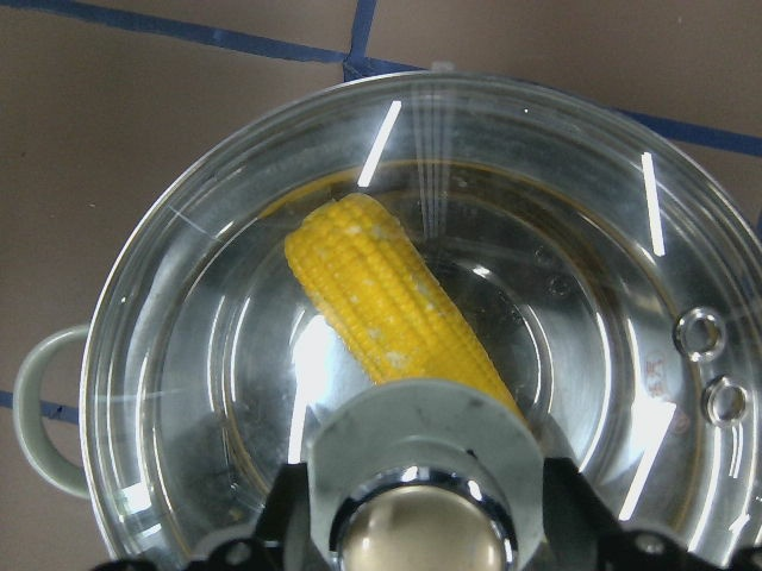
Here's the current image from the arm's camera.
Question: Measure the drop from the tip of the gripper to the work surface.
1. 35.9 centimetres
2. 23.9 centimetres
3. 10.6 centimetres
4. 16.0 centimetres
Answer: 4

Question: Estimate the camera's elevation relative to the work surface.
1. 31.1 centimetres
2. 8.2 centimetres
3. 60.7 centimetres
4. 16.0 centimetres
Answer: 1

